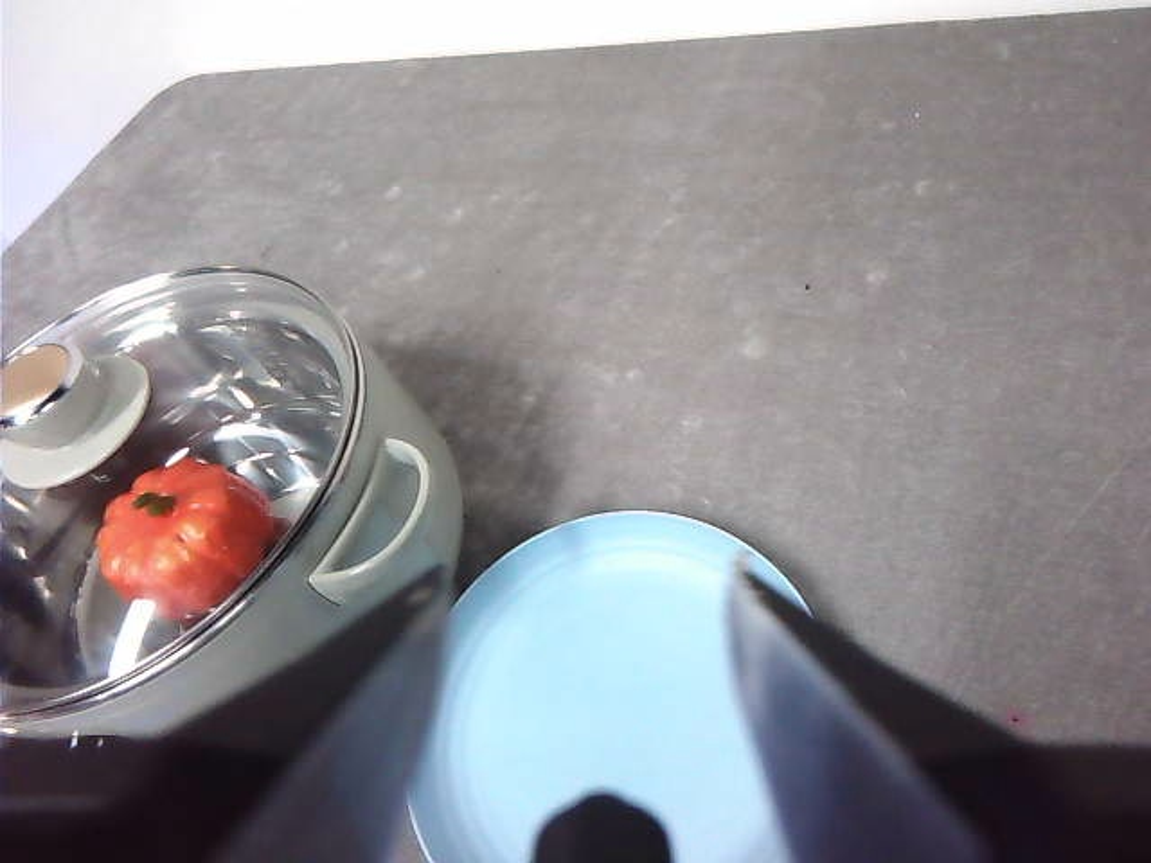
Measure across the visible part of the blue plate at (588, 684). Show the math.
True size ≈ 13.2 cm
Edges: (607, 513), (607, 791)
Apparent size = 791 − 513 = 278 px
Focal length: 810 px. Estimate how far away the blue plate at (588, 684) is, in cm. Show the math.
Depth = focal length × true size / apparent size = 810 × 13.2 / 278 = 38.5 cm
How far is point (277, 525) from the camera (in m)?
0.43
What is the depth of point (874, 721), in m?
0.08
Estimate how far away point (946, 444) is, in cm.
41.9
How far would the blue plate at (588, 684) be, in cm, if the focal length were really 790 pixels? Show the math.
Depth = focal length × true size / apparent size = 790 × 13.2 / 278 = 37.5 cm
